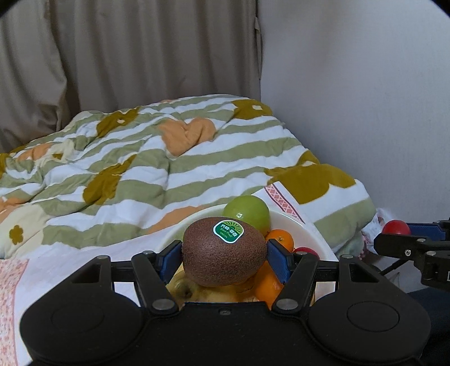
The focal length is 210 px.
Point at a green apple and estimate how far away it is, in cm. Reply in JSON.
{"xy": [247, 213], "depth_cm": 21.5}
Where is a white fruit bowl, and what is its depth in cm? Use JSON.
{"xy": [305, 237], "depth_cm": 23.3}
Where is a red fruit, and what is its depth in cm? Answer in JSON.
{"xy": [395, 227], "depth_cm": 13.2}
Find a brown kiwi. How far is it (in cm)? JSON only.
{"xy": [222, 254], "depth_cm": 12.9}
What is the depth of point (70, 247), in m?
0.429
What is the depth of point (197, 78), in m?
1.141
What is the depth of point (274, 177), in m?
0.533
